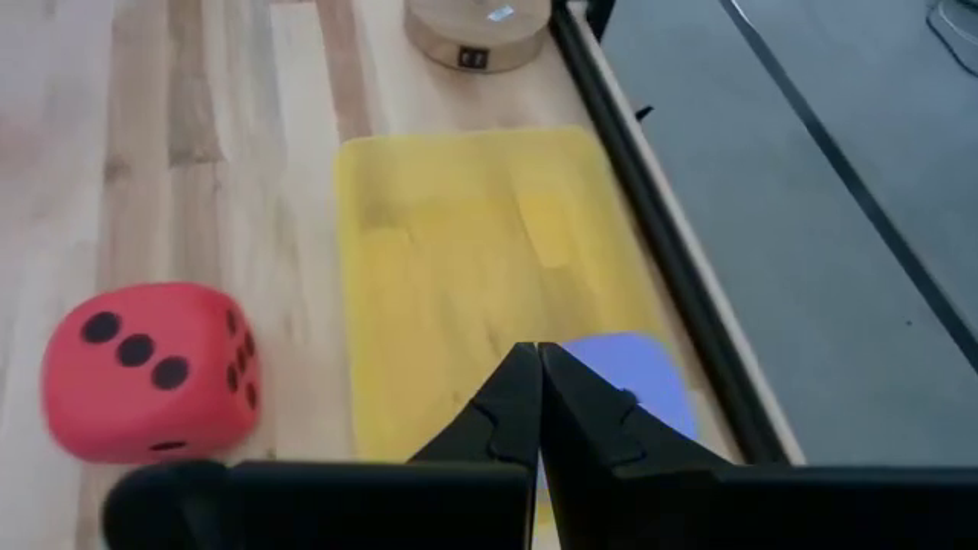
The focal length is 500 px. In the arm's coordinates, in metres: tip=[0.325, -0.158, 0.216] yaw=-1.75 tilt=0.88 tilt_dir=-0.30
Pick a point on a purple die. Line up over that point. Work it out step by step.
Purple die: at (650, 375)
Spot straight below the gripper: (454, 485)
Gap right in the picture ~ 0.098 m
Gap up in the picture ~ 0.049 m
Picture right, in the arm's axes = (cos(yaw), sin(yaw)) = (cos(-1.75), sin(-1.75)) = (-0.178, -0.984)
Picture up, in the arm's axes = (-sin(yaw), cos(yaw)) = (0.984, -0.178)
Move = gap right * picture right + gap up * picture up = 0.098 * (-0.178, -0.984) + 0.049 * (0.984, -0.178) = (0.031, -0.105) m
New position = tip + move = (0.325, -0.158) + (0.031, -0.105) = (0.356, -0.263) m
Length of the move = sqrt(0.031**2 + (-0.105)**2) = 0.109 m
Lined up to begin with (within 0.02 m)? 0.109 >= 0.02, so no
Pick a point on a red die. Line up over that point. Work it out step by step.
Red die: at (145, 372)
Spot straight below the gripper: (454, 485)
Gap right in the picture ~ -0.157 m
Gap up in the picture ~ 0.038 m
Picture right, in the arm's axes = (cos(yaw), sin(yaw)) = (cos(-1.75), sin(-1.75)) = (-0.178, -0.984)
Picture up, in the arm's axes = (-sin(yaw), cos(yaw)) = (0.984, -0.178)
Move = gap right * picture right + gap up * picture up = -0.157 * (-0.178, -0.984) + 0.038 * (0.984, -0.178) = (0.065, 0.148) m
New position = tip + move = (0.325, -0.158) + (0.065, 0.148) = (0.390, -0.010) m
Length of the move = sqrt(0.065**2 + 0.148**2) = 0.162 m
Lined up to begin with (within 0.02 m)? 0.162 >= 0.02, so no
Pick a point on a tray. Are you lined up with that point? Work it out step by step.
Tray: at (445, 246)
Spot straight below the gripper: (454, 485)
Gap right in the picture ~ -0.015 m
Gap up in the picture ~ 0.170 m
Picture right, in the arm's axes = (cos(yaw), sin(yaw)) = (cos(-1.75), sin(-1.75)) = (-0.178, -0.984)
Picture up, in the arm's axes = (-sin(yaw), cos(yaw)) = (0.984, -0.178)
Move = gap right * picture right + gap up * picture up = -0.015 * (-0.178, -0.984) + 0.170 * (0.984, -0.178) = (0.170, -0.016) m
New position = tip + move = (0.325, -0.158) + (0.170, -0.016) = (0.495, -0.174) m
Length of the move = sqrt(0.170**2 + (-0.016)**2) = 0.171 m
Lined up (within 0.02 m)? 0.171 >= 0.02, so no
